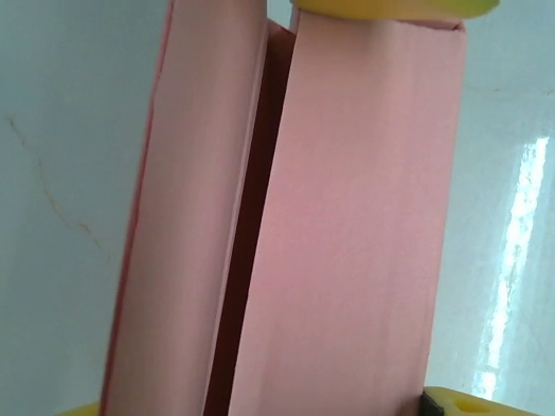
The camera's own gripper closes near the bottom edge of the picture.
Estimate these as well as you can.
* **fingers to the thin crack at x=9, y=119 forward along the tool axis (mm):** 140
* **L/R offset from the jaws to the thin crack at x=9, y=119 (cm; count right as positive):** -14
